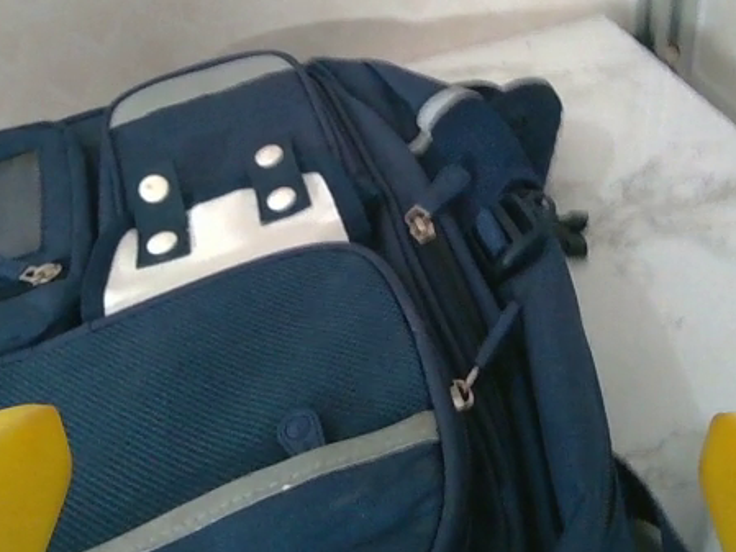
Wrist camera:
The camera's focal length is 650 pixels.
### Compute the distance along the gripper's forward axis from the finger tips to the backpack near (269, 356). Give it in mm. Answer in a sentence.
The backpack near (269, 356) is 114 millimetres ahead.

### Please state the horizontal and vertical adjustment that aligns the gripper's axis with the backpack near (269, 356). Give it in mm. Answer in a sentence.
Shift 42 millimetres to the left and 76 millimetres down.

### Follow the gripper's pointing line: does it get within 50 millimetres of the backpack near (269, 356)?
No.

